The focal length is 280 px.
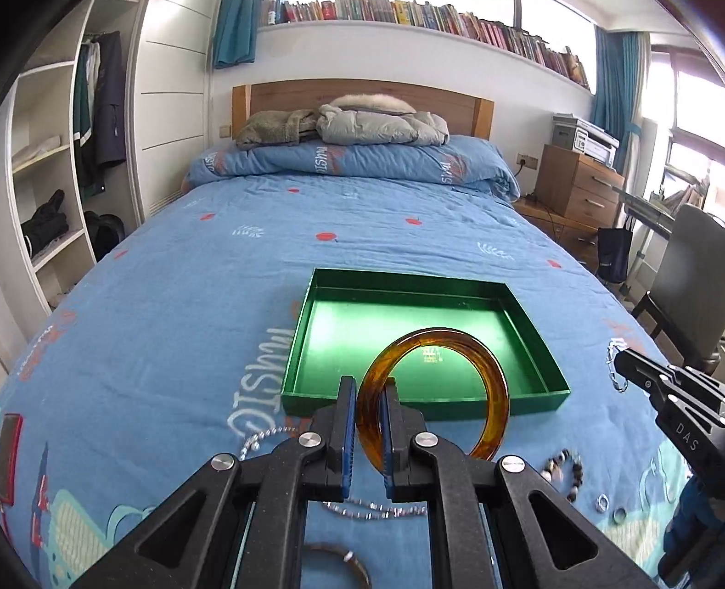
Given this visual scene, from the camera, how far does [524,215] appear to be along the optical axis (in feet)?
4.554

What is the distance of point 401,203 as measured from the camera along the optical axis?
2.770ft

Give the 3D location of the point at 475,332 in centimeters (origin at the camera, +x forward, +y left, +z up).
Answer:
(36.2, -15.5, -5.1)

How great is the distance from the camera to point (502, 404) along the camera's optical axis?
115 millimetres

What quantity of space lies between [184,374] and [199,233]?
1.485ft

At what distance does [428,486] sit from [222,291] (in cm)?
42.1

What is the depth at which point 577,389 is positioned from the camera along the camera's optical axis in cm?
27.7

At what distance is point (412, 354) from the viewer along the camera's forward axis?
1.054ft

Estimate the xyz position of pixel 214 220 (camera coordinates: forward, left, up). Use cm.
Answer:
(66.5, 39.5, 20.2)

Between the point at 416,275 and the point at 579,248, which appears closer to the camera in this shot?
the point at 416,275

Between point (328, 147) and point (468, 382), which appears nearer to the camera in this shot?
point (468, 382)

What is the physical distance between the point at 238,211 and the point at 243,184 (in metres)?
0.383

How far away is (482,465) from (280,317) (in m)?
0.328

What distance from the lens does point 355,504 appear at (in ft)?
0.590

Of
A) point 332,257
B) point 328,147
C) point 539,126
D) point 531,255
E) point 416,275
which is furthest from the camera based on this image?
point 539,126

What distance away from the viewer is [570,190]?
127.6 centimetres

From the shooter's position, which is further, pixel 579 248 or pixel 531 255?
pixel 579 248

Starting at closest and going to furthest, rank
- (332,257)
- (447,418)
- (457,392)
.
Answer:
1. (447,418)
2. (457,392)
3. (332,257)

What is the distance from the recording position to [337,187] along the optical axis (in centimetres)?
96.9

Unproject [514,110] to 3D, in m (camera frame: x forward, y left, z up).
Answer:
(1.354, -0.968, 1.214)

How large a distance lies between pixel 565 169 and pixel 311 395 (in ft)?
6.193

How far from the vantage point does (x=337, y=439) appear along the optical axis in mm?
76

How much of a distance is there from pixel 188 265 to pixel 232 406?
0.347 m
